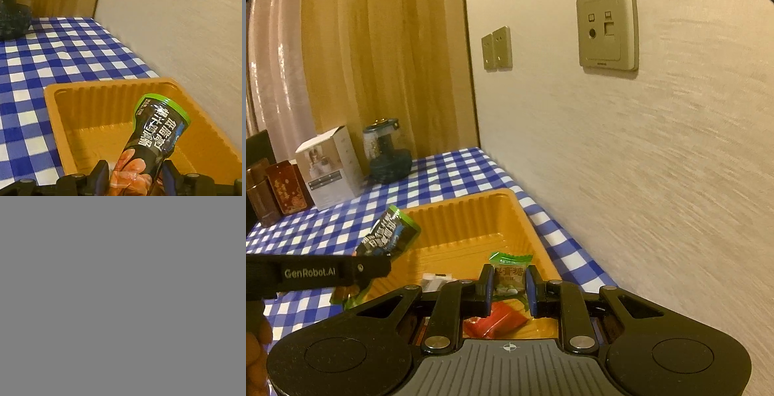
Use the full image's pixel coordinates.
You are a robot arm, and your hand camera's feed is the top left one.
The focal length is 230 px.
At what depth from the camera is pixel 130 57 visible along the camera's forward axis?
0.537m

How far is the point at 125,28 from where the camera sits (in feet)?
1.927

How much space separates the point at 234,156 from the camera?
0.264 metres

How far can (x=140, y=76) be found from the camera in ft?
1.586

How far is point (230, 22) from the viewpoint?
0.340 m

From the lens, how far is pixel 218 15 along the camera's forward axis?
1.175ft

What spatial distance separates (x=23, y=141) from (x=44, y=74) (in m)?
0.164

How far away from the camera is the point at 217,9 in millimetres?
355

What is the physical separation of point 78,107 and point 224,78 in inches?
9.67

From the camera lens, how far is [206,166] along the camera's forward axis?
0.979 feet

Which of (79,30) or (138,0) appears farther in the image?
(79,30)

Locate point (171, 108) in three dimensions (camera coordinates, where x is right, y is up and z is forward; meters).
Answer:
(0.036, -0.008, 0.165)

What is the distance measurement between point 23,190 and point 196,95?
0.395 metres

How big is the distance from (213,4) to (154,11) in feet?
0.515

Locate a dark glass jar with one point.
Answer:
(8, 5)

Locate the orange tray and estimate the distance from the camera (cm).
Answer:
[92, 99], 32.0 cm

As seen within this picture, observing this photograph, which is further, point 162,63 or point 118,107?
point 162,63

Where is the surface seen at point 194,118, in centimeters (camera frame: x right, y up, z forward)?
(10.7, -2.9, 32.6)

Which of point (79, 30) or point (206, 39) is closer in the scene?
point (206, 39)
